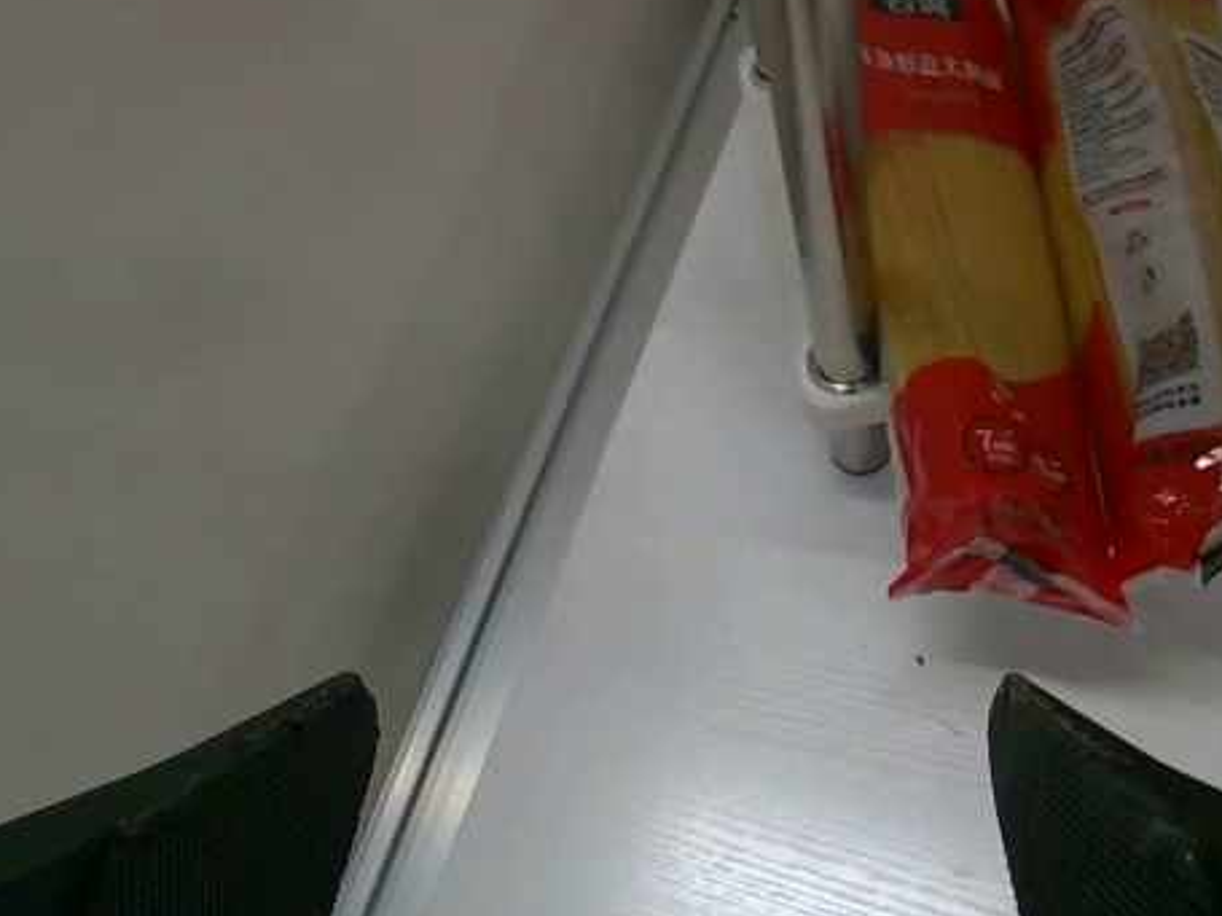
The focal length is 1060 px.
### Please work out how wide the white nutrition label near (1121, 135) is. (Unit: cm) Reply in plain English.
It measures about 3.1 cm.

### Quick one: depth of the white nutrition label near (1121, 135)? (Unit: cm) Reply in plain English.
About 36.7 cm.

